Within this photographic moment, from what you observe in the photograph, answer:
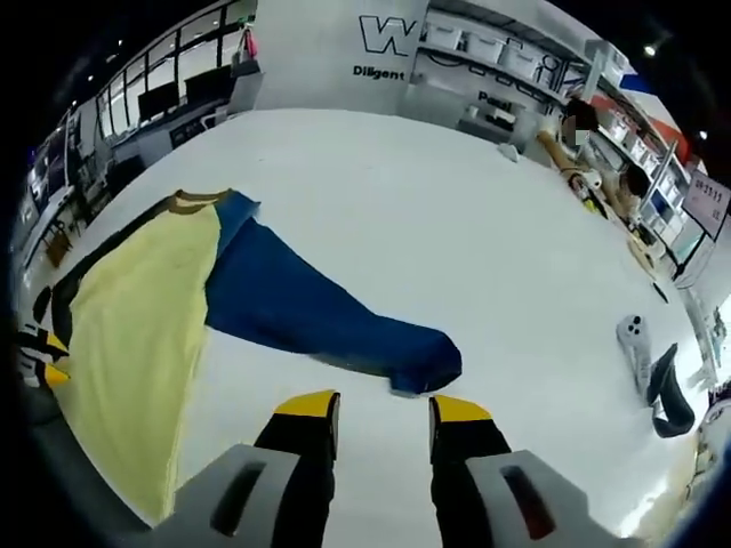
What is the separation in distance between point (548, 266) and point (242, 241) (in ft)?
1.43

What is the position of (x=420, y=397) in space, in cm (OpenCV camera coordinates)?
(3.3, 9.0, 17.7)

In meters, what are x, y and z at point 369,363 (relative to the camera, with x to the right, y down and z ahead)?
(-0.008, 0.062, 0.185)

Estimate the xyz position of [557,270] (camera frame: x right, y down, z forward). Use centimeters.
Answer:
(28.9, -2.6, 31.3)

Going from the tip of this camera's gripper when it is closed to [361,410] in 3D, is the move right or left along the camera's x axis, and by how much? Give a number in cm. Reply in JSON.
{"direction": "left", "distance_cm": 2.5}

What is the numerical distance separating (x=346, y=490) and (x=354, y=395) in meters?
0.08

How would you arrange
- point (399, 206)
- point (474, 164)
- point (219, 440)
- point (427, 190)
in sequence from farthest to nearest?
point (474, 164), point (427, 190), point (399, 206), point (219, 440)

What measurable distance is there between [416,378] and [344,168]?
1.233 feet

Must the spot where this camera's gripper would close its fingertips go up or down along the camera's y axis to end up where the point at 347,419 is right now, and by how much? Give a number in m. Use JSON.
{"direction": "down", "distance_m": 0.044}

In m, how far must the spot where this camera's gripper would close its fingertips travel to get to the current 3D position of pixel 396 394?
0.06

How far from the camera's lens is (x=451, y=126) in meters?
1.42

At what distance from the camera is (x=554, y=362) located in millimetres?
209

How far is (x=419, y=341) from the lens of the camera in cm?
18.4

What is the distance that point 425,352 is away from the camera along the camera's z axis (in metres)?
0.18

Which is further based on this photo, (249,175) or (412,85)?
(412,85)

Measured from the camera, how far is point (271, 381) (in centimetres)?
16.7

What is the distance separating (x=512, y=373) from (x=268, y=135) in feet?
2.40

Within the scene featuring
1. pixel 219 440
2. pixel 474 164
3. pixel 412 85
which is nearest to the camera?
pixel 219 440

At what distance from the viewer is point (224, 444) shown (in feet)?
0.41

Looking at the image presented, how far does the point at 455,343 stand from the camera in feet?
0.70

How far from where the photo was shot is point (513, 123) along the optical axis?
5.241ft

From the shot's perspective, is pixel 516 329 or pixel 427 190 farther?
pixel 427 190

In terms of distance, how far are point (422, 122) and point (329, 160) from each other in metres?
0.60

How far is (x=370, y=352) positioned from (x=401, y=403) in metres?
0.05

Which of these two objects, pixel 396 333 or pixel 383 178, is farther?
pixel 383 178

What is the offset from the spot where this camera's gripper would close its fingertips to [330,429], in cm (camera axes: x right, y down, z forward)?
(-2.9, -0.4, -5.4)

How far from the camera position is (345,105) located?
78.43 inches
